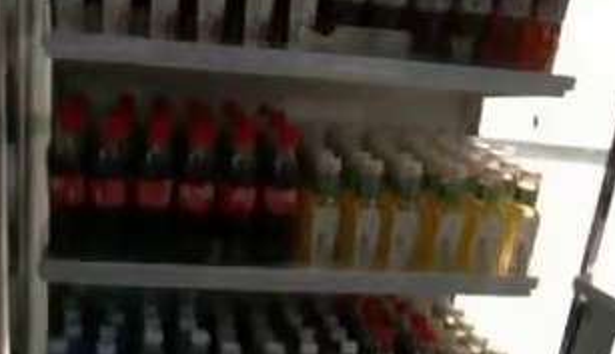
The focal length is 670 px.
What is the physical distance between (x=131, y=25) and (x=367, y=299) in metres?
0.691

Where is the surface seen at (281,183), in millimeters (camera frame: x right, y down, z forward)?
(-46, 11, 1107)

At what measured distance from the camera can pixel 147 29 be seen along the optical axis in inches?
41.82

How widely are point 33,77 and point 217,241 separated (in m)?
0.391

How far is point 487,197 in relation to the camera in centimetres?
120.6

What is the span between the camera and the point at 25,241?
3.151 feet

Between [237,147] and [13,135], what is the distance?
35.1 cm

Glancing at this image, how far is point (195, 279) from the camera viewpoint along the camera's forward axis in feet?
3.532

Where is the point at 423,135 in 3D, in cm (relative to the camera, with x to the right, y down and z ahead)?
(23.4, -8.3, 144.5)

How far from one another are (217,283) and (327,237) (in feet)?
0.671

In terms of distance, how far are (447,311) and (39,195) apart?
0.863 metres

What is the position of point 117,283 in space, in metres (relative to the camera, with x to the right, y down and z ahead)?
(-0.312, 0.172, 1.046)

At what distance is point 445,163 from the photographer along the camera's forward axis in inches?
48.25

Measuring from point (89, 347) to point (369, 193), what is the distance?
1.843 ft

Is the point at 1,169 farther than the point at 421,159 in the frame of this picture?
No

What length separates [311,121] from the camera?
146.1cm

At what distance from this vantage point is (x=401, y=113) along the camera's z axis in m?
1.520

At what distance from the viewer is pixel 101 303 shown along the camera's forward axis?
49.04 inches

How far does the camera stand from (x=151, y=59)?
1.029m
